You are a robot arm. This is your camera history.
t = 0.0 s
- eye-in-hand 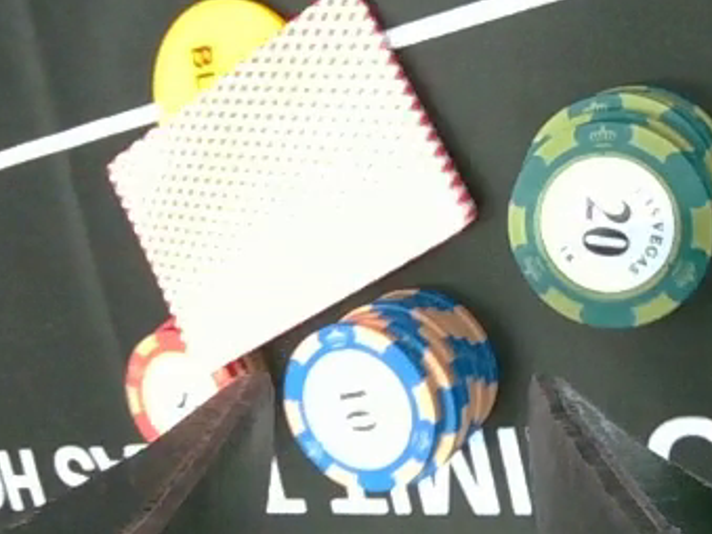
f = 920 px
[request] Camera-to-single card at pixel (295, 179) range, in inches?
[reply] 8.8 inches
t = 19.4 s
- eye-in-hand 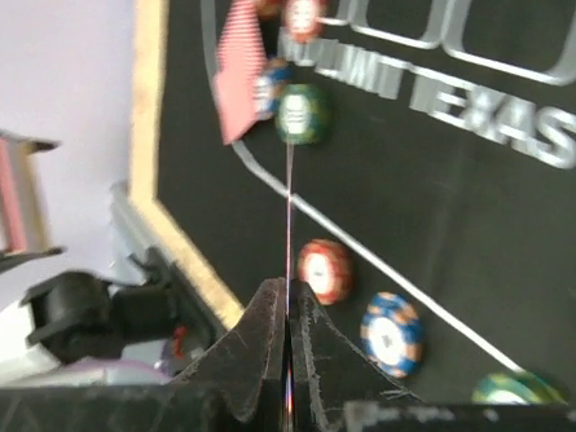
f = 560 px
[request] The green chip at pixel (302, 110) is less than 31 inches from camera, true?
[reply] yes
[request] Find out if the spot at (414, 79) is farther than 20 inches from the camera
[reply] no
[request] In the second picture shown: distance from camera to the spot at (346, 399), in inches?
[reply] 2.9 inches
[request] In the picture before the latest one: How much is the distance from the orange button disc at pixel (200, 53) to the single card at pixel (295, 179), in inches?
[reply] 1.6 inches
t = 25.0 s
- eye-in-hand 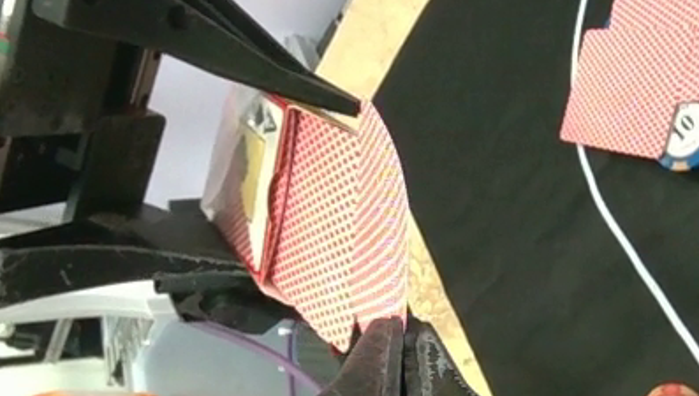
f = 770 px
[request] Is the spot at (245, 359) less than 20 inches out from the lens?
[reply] no
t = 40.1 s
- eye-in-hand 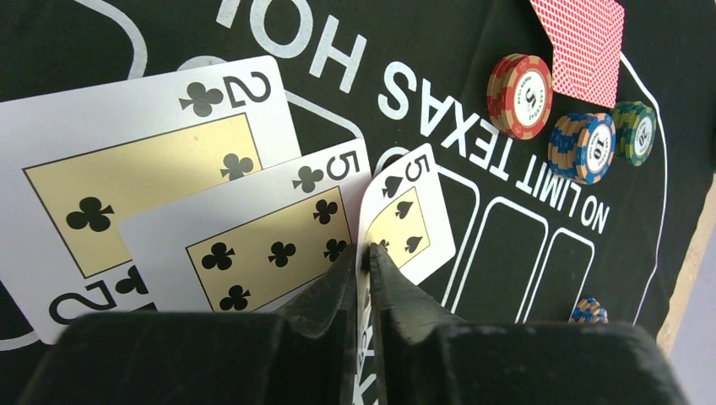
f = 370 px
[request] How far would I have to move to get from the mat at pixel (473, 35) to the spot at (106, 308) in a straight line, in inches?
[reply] 6.9 inches
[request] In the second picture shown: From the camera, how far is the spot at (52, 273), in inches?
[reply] 34.2 inches
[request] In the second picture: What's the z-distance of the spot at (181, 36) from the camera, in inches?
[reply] 22.7 inches
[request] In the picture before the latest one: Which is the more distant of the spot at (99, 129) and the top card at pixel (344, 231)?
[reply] the spot at (99, 129)
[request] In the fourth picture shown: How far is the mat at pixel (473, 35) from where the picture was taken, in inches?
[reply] 6.5 inches
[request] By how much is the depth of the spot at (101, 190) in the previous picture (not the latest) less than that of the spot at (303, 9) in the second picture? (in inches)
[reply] 2.9 inches
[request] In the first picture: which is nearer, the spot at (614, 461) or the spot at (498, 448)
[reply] the spot at (614, 461)
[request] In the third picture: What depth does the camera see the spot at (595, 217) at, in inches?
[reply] 15.8 inches
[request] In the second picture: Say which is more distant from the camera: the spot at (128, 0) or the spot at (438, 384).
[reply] the spot at (128, 0)
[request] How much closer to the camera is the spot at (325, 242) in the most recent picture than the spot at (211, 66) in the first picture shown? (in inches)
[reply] 3.4 inches
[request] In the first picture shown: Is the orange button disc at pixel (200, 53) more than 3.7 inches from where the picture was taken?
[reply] yes
